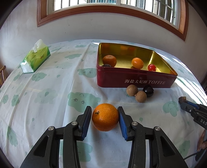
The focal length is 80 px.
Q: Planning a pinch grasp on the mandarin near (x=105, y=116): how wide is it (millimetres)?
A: Roughly 37 mm.
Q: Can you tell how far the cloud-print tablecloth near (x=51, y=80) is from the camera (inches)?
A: Roughly 7.3 in.
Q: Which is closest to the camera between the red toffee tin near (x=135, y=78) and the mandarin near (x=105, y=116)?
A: The mandarin.
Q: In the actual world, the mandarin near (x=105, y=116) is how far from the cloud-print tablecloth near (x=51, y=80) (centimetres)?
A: Roughly 18.0 cm.
